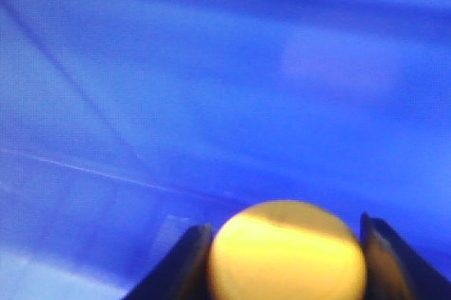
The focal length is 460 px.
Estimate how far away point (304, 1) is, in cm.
8.1
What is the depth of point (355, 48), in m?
0.09
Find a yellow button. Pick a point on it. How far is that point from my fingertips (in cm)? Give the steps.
Where the fingertips would meet: pixel (286, 258), depth ~ 11.7 cm
Yellow button: pixel (287, 274), depth ~ 10.2 cm
Forward = object depth - fingertip depth = 10.2 - 11.7 = -1.5 cm
Right of the fingertips ~ 0.0 cm
Down from the fingertips ~ -0.1 cm
Total distance = sqrt(forward**2 + right**2 + down**2) = sqrt((-1.5)**2 + 0.0**2 + (-0.1)**2) = 1.5 cm
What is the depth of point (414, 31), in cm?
8.0
